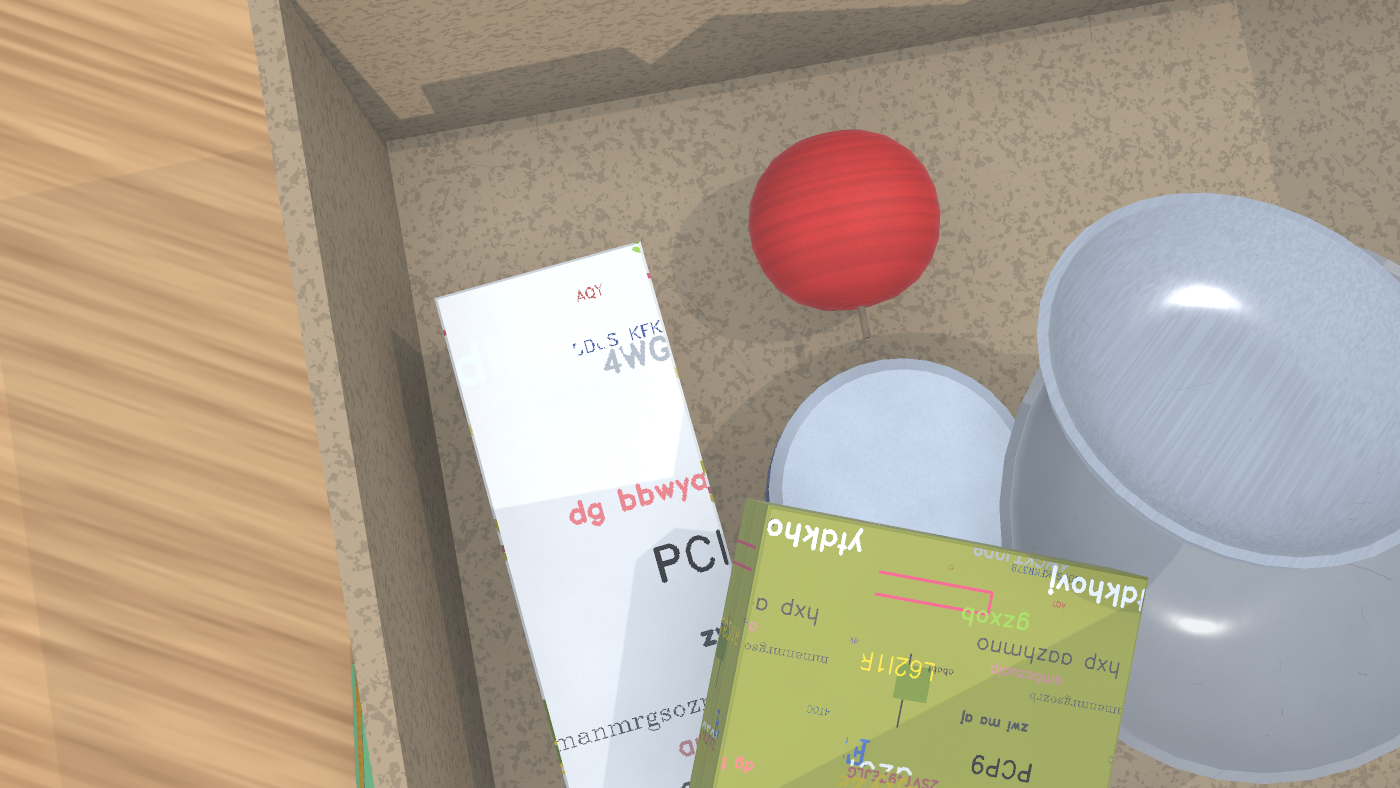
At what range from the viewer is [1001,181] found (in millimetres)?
631

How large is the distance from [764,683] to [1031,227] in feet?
0.735

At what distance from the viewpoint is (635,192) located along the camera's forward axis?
0.630 meters

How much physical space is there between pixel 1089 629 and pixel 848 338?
16.4 cm

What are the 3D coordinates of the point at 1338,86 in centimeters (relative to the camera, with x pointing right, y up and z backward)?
(21.8, 10.5, -63.4)

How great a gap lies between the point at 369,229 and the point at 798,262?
13.1 cm

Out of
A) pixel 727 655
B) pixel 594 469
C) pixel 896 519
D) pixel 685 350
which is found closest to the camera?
pixel 727 655

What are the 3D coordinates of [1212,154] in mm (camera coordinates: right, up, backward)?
(174, 81, -632)

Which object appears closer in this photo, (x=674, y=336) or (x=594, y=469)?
(x=594, y=469)

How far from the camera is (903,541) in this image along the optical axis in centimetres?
48.1

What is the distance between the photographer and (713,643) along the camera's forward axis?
52.2cm

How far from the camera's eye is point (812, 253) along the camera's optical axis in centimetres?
57.2

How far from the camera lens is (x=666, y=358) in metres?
0.531

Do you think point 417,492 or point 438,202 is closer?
point 417,492

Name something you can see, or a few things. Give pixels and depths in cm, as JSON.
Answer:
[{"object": "bowl", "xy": [1231, 377], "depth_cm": 50.7}]

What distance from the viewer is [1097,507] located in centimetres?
55.9

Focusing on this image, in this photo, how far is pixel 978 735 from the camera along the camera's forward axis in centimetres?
48.6

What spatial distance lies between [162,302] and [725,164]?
19.6cm
